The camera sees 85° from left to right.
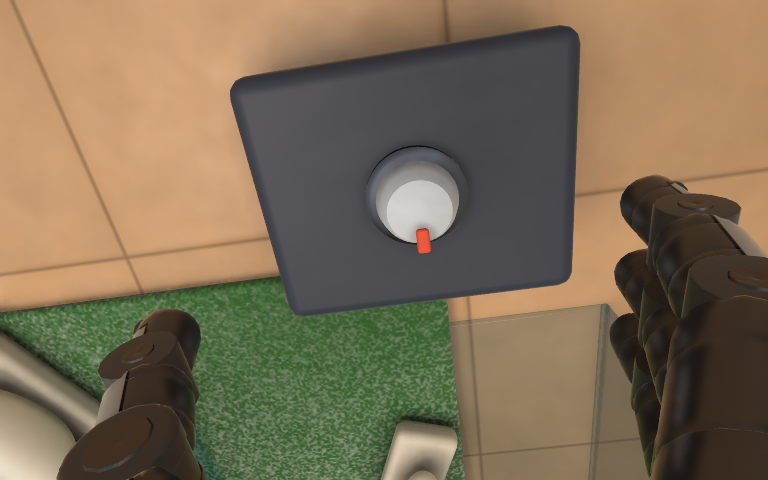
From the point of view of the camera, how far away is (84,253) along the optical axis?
0.40 meters

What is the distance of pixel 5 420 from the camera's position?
15.30 inches

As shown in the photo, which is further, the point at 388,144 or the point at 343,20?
the point at 343,20

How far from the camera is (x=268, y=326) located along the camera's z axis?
42.3cm

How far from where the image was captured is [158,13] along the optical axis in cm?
32.0

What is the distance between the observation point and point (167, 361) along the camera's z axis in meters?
0.11

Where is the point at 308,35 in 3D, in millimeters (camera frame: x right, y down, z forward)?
(-58, -158, 326)

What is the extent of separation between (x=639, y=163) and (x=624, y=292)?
300 millimetres

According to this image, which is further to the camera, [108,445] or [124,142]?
[124,142]

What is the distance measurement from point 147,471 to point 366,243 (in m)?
0.23

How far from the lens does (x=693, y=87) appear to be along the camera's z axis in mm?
341

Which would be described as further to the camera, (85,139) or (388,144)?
(85,139)

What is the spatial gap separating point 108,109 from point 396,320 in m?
0.31

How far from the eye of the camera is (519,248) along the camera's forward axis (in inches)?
11.84

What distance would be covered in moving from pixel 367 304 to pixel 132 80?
26.1 centimetres

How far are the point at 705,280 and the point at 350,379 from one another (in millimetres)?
418

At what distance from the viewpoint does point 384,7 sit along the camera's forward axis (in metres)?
0.32

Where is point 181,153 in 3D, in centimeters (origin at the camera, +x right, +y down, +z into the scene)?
(-17.5, -7.5, 36.4)

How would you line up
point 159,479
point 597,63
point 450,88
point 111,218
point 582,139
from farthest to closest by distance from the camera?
point 111,218 > point 582,139 > point 597,63 > point 450,88 > point 159,479

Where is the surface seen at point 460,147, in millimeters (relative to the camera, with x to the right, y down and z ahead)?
(49, -60, 271)

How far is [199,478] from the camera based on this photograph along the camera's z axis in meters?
0.09

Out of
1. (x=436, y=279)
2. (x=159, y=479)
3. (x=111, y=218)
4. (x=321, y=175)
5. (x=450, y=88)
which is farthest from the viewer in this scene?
(x=111, y=218)

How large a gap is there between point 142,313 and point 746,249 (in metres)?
0.46
